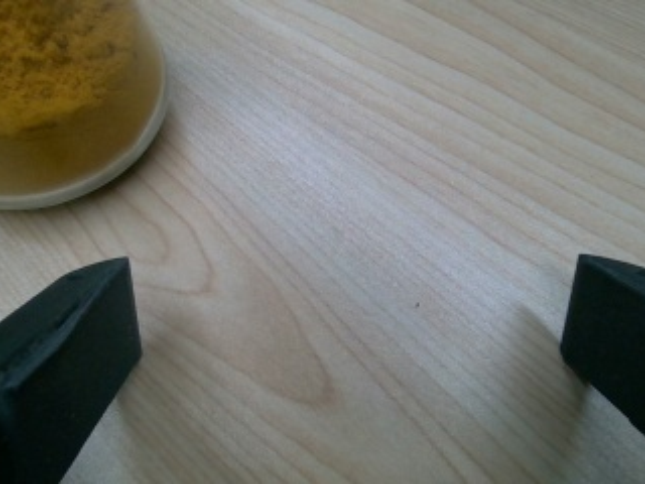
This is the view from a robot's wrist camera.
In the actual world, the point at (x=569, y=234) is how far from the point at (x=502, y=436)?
0.055 meters

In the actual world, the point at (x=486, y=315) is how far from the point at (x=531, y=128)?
0.062 meters

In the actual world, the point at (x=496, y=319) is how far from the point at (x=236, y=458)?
0.068 meters

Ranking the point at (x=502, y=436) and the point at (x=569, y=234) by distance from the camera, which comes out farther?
The point at (x=569, y=234)

